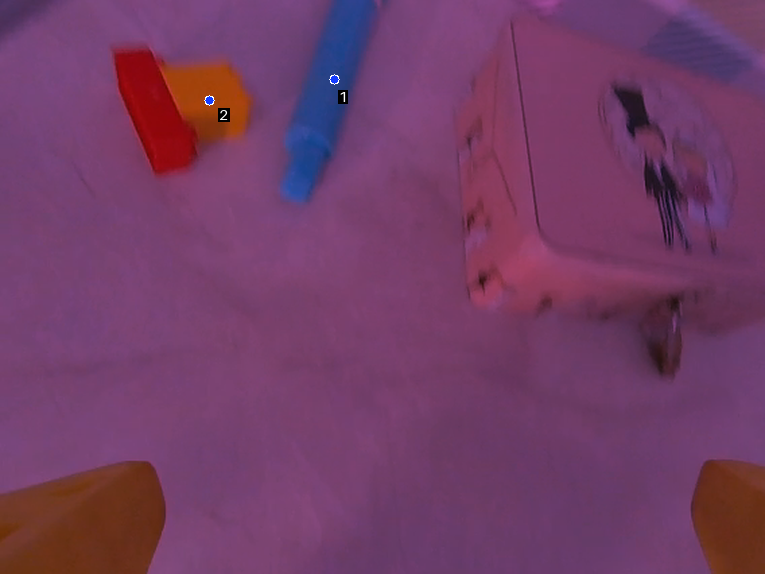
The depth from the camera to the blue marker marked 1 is 331 mm.
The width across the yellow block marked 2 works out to 39 mm.
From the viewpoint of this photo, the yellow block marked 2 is 292 mm away.
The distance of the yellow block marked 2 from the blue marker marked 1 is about 79 mm.
